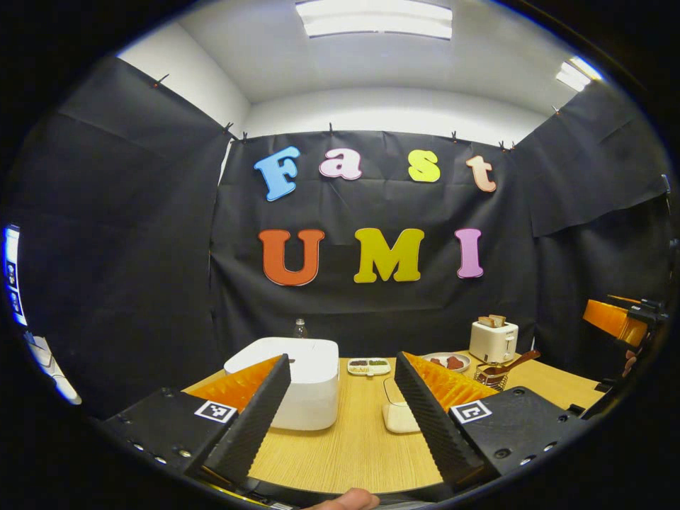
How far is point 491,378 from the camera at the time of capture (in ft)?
1.141

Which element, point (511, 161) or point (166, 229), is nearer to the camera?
point (166, 229)

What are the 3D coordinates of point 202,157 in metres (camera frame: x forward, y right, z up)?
(0.906, -0.717, 0.570)

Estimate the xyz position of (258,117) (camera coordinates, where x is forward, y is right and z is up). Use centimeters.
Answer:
(173.8, -81.9, 153.2)

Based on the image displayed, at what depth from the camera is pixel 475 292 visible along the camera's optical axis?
38.52 inches

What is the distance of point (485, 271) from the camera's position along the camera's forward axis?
98.7 centimetres

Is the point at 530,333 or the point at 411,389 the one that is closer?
the point at 411,389

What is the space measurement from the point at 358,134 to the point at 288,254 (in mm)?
861

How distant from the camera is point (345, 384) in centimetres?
57.9

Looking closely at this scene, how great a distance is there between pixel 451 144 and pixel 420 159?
0.282 m

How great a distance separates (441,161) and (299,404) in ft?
4.318

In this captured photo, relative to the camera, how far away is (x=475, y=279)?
99.1 cm

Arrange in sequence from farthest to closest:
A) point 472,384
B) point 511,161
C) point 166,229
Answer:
point 511,161 > point 166,229 > point 472,384

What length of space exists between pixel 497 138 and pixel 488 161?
40.2 centimetres

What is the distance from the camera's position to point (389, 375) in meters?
0.632

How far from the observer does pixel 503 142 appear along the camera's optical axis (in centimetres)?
105.2

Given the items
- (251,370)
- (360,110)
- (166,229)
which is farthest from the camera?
(360,110)

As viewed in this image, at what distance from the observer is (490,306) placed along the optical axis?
94.5 centimetres

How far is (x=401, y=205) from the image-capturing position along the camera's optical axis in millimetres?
1031

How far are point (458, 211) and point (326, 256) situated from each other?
0.701 m

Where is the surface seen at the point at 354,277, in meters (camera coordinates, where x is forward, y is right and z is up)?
(1.032, 0.066, -0.116)

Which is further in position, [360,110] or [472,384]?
[360,110]

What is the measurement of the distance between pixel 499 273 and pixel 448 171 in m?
0.674
